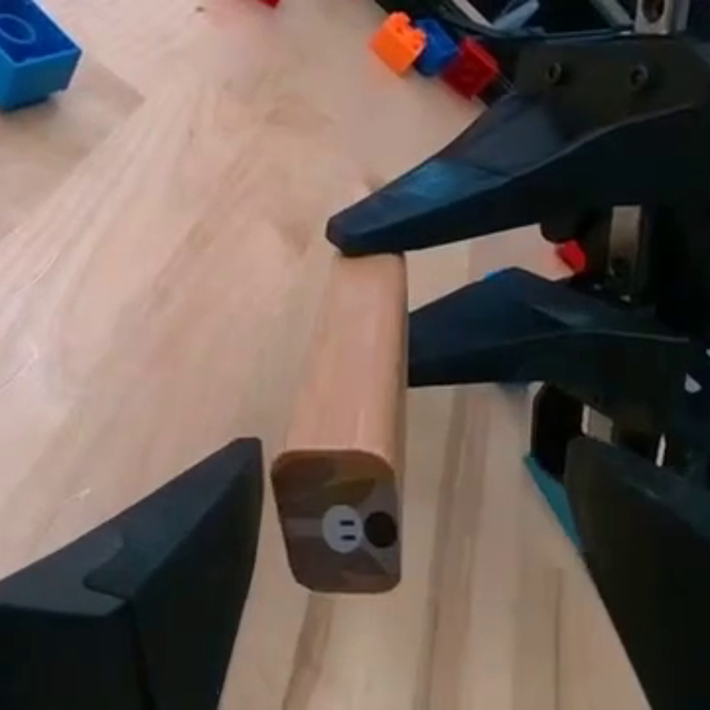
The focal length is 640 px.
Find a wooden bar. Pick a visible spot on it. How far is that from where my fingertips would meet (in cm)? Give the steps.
Where the fingertips would meet: pixel (409, 473), depth: about 11.0 cm
Wooden bar: pixel (350, 419), depth: about 8.8 cm
Forward = object depth - fingertip depth = 8.8 - 11.0 = -2.2 cm
Right of the fingertips: about -1.0 cm
Down from the fingertips: about -1.1 cm
Total distance = sqrt(forward^2 + right^2 + down^2) = sqrt((-2.2)^2 + (-1.0)^2 + (-1.1)^2) = 2.7 cm
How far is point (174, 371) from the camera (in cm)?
22.0
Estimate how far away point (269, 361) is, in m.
0.248
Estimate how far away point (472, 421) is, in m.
0.312
